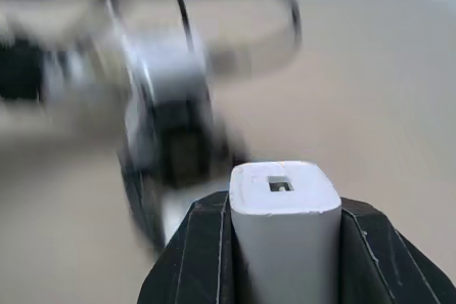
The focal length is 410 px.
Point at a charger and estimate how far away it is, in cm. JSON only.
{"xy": [284, 259], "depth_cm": 7.4}
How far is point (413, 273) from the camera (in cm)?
6.4
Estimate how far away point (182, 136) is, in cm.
25.8
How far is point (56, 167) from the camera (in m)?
0.328
